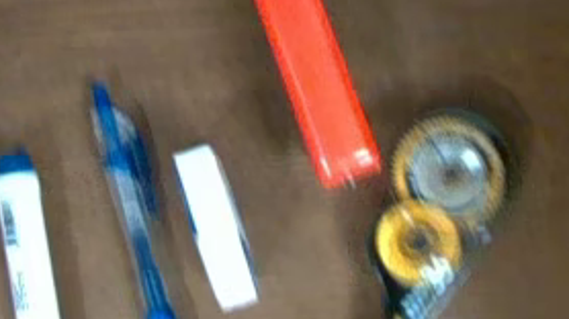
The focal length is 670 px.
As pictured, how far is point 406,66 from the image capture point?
258mm

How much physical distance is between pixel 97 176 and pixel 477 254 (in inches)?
5.87

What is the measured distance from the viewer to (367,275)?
255 mm

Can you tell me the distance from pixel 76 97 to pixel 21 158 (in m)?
0.03

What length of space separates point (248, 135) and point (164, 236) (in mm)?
50

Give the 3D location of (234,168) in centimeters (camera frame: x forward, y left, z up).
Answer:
(25.7, 1.9, -0.3)

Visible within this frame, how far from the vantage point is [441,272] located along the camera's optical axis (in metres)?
0.24

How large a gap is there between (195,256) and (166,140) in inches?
1.82

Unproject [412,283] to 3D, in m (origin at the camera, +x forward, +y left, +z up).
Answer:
(0.241, -0.046, -0.044)

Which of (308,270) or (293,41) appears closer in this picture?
(293,41)

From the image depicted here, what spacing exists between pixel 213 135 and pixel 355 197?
0.195ft

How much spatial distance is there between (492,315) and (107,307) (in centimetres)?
14.6

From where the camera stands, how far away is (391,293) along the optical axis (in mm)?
244

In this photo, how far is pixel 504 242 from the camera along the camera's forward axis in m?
0.25

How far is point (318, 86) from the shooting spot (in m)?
0.22

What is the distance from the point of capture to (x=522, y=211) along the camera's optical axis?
25.4cm

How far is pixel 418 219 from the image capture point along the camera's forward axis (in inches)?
9.52

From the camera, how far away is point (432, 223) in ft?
0.79

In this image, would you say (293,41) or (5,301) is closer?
(293,41)

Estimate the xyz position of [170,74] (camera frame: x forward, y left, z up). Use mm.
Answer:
(260, 45, 33)

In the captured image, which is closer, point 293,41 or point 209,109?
point 293,41
